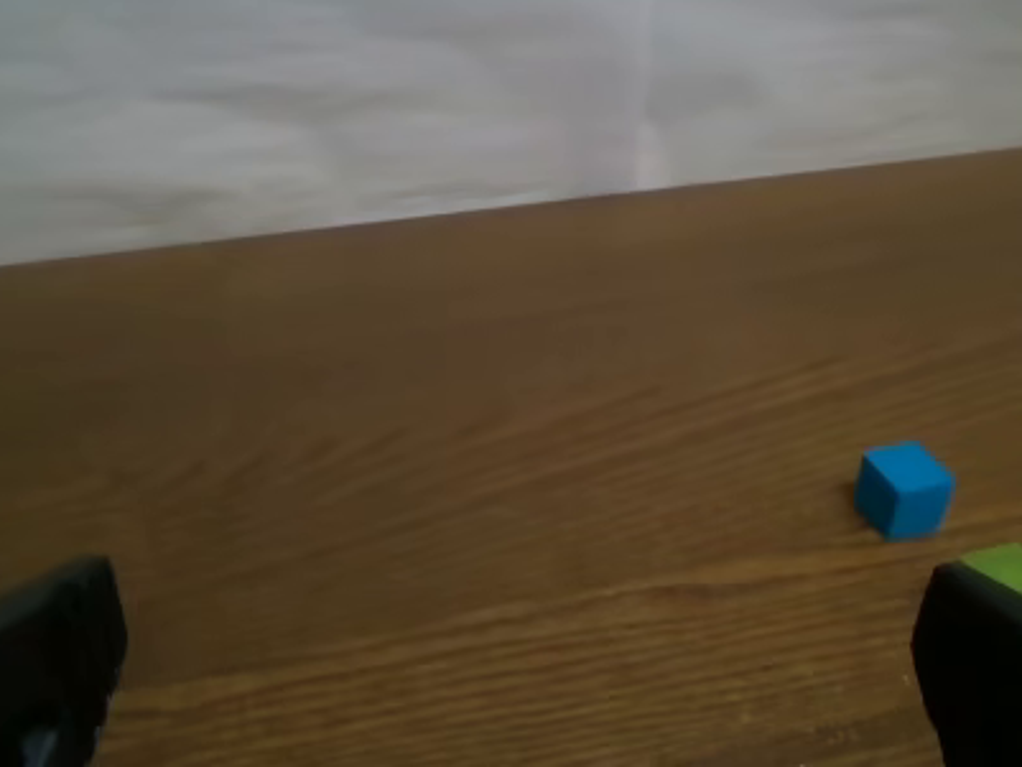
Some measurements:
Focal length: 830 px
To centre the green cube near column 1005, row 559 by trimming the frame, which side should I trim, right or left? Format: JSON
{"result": "left"}
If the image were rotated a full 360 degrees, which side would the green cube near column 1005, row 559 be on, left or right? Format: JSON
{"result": "right"}
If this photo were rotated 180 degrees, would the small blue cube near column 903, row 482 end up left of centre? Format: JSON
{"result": "yes"}
